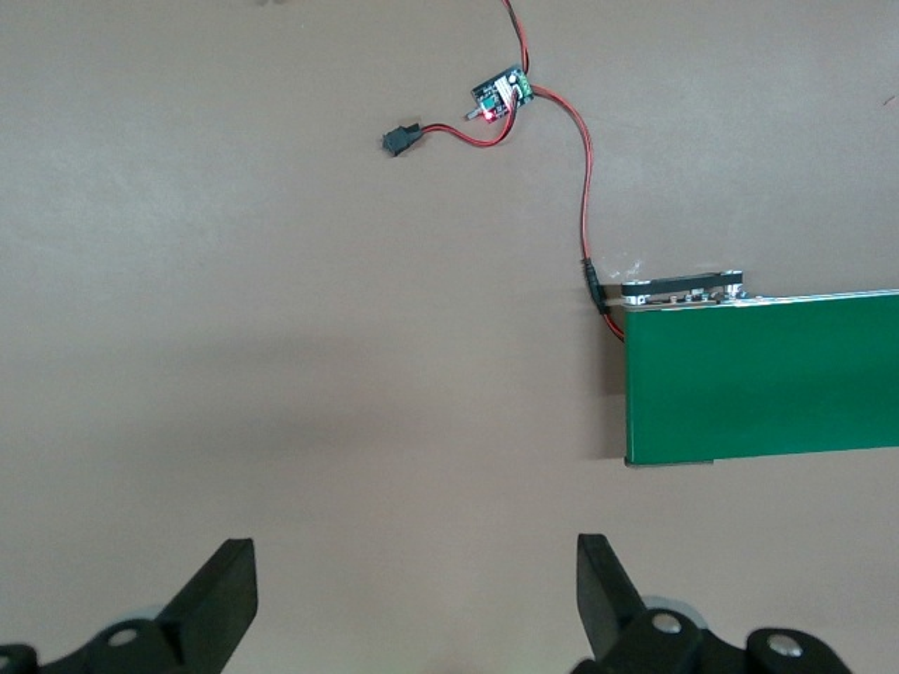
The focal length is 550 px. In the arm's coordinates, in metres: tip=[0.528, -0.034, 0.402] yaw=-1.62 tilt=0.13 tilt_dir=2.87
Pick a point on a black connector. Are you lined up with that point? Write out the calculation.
Black connector: at (401, 139)
Going straight down, the gripper lands at: (454, 319)
Offset right in the image ~ -0.049 m
Offset up in the image ~ 0.177 m
Image right, in the arm's axes = (cos(yaw), sin(yaw)) = (cos(-1.62), sin(-1.62)) = (-0.049, -0.999)
Image up, in the arm's axes = (-sin(yaw), cos(yaw)) = (0.999, -0.049)
Move = offset right * image right + offset up * image up = -0.049 * (-0.049, -0.999) + 0.177 * (0.999, -0.049) = (0.179, 0.040) m
Goal = tip + move = (0.528, -0.034) + (0.179, 0.040) = (0.707, 0.006) m
Distance to move = sqrt(0.179**2 + 0.040**2) = 0.183 m
Lined up (within 0.02 m)? 0.183 >= 0.02, so no
